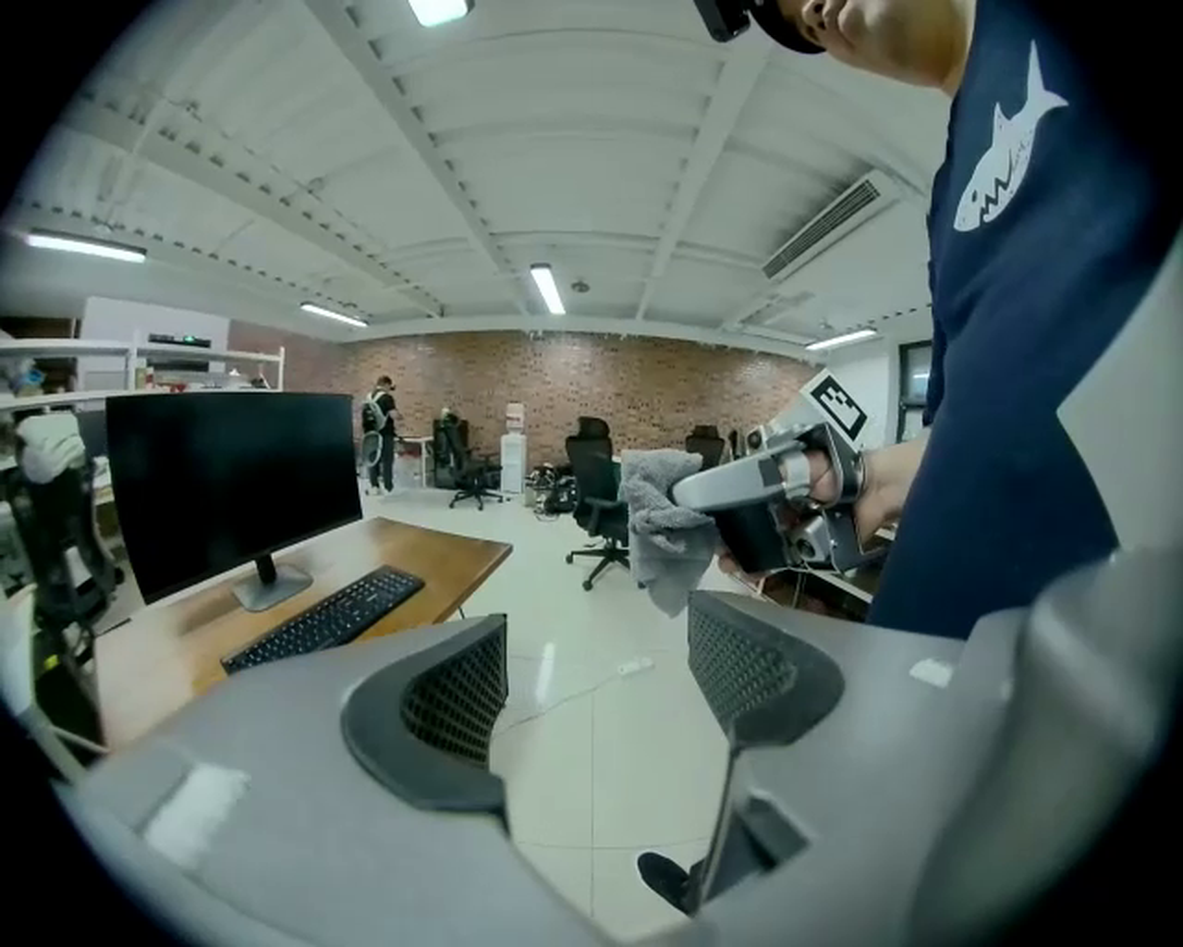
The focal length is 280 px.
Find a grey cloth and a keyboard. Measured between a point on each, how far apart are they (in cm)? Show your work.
Grey cloth: at (671, 541), depth ~ 18.1 cm
Keyboard: at (352, 609), depth ~ 42.2 cm
Gap across the image ~ 59.0 cm
Depth gap = 42.2 - 18.1 = 24.1 cm
Distance = sqrt(gap across the image**2 + depth gap**2) = sqrt(59.0**2 + 24.1**2) = 63.7 cm
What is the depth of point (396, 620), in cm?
44.5
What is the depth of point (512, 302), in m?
3.54
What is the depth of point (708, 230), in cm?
191.1
